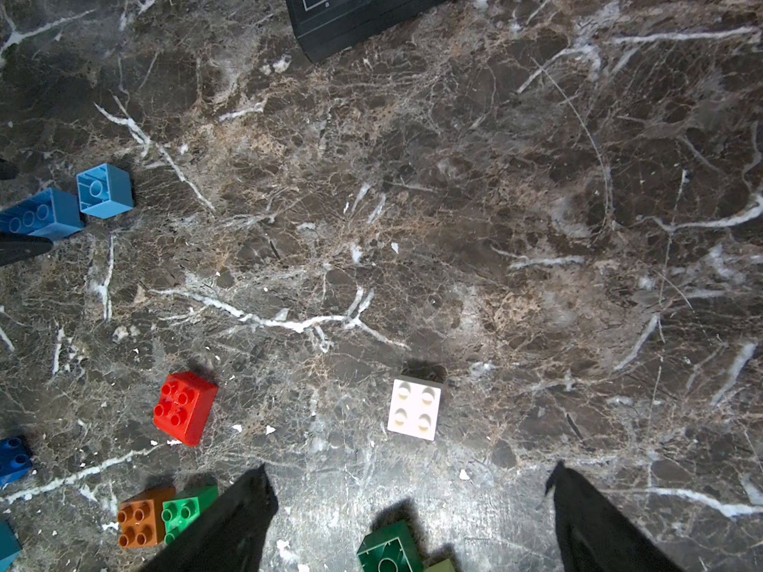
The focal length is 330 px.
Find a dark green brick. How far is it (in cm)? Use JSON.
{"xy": [388, 550], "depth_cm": 21.5}
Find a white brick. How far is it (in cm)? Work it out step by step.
Pixel: (415, 409)
Edge pixels: (390, 404), (438, 412)
Size in the image = sqrt((438 - 390)**2 + (412 - 404)**2) = 49 px
Real size ~ 3.2 cm
Distance from the camera = focal length * real size / size in the image = 330 * 3.2 / 49 = 21.6 cm
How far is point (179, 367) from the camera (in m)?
0.274
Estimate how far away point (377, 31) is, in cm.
25.6
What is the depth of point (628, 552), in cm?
6.3
